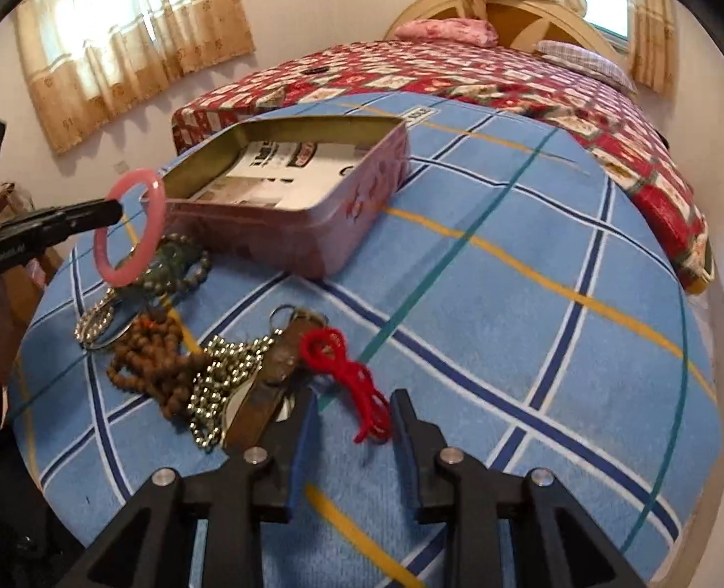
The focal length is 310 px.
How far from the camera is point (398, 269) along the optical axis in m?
0.17

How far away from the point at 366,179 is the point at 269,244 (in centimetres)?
7.1

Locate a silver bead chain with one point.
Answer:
[218, 385]

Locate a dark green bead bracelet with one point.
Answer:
(178, 269)

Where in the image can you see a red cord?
(353, 375)

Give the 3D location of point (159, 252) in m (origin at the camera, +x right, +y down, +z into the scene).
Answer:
(-0.147, -0.034, 0.189)

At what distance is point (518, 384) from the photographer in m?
0.12

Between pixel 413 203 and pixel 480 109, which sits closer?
pixel 413 203

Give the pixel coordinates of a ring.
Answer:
[160,218]

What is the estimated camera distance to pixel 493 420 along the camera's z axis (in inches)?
4.31

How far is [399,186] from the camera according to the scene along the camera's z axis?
0.762 feet

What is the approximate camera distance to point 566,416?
0.330 feet

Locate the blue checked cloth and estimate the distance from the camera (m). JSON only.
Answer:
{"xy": [508, 330], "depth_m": 0.136}

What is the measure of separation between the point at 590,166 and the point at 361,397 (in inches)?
11.92

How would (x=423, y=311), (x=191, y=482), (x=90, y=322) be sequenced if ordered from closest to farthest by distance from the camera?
(x=191, y=482) → (x=423, y=311) → (x=90, y=322)

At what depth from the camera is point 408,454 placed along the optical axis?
8.0 centimetres

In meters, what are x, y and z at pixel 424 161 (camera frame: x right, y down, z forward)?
(0.057, -0.119, 0.254)

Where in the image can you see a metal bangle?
[98,325]

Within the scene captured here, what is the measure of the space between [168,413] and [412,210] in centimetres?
19.4

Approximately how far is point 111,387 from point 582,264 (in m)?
0.30

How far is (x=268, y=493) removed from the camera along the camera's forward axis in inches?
2.45

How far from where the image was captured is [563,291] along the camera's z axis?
0.14 m

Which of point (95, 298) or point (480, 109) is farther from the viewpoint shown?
point (480, 109)
